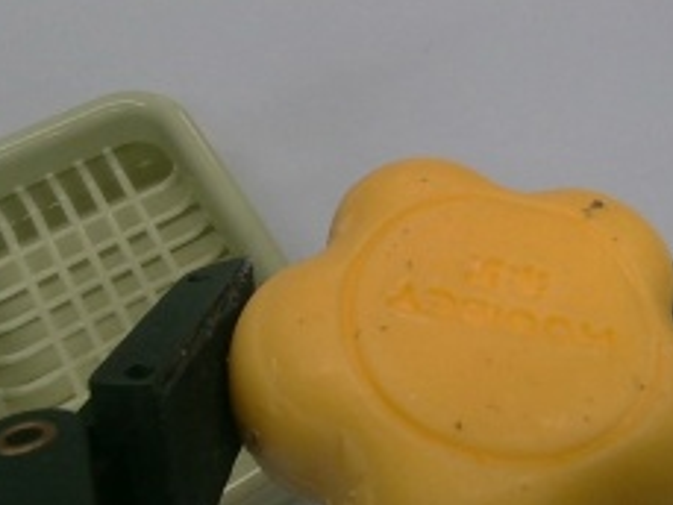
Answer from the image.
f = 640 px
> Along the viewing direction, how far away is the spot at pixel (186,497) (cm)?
about 7.2 centimetres
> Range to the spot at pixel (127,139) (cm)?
about 19.5 centimetres
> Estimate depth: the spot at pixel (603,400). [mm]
about 66 millimetres
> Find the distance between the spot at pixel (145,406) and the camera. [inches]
about 2.6 inches
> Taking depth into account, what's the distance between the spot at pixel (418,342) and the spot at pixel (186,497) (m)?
about 0.031 metres
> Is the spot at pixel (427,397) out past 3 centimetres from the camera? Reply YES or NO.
YES
